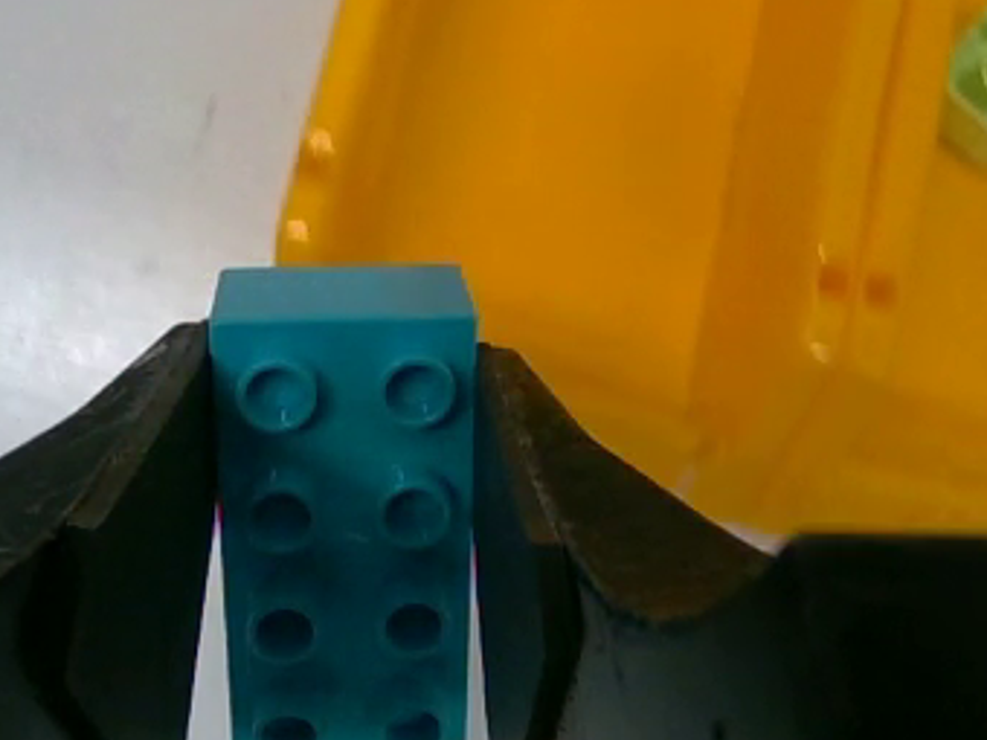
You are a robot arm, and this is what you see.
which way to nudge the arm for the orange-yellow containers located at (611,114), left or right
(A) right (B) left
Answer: (A) right
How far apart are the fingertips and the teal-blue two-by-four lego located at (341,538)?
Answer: 2.3 centimeters
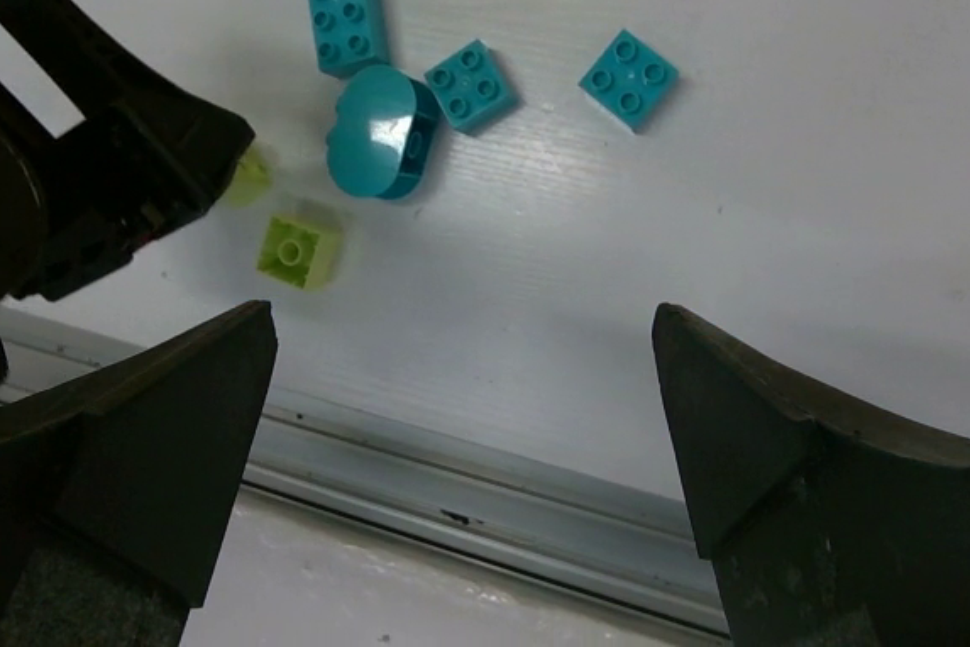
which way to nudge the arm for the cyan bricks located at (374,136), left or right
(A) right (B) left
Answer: (B) left
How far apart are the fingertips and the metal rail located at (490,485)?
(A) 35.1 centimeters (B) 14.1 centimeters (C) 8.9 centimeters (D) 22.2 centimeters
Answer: (D) 22.2 centimeters
